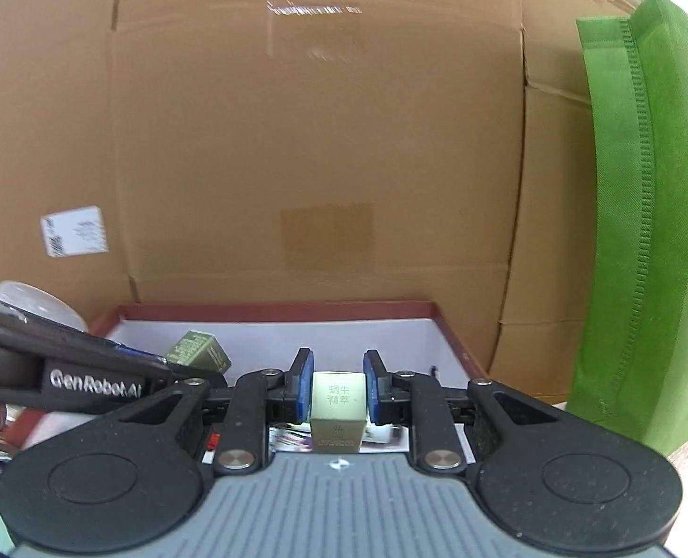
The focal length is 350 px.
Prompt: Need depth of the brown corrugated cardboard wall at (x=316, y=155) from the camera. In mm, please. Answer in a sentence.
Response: The z-distance from the camera to the brown corrugated cardboard wall at (x=316, y=155) is 245 mm.

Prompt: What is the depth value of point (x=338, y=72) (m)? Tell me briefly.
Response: Point (x=338, y=72) is at a depth of 0.221 m.

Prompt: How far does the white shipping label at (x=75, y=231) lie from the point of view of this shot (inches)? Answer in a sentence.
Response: Seen from the camera, the white shipping label at (x=75, y=231) lies at a depth of 9.7 in.

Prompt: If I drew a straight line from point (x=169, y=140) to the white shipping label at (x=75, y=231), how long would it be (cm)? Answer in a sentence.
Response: Taking depth into account, point (x=169, y=140) and the white shipping label at (x=75, y=231) are 12.7 cm apart.

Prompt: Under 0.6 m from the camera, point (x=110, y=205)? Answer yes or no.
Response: Yes

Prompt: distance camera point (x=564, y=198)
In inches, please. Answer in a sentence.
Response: In this image, the depth of point (x=564, y=198) is roughly 10.4 in.

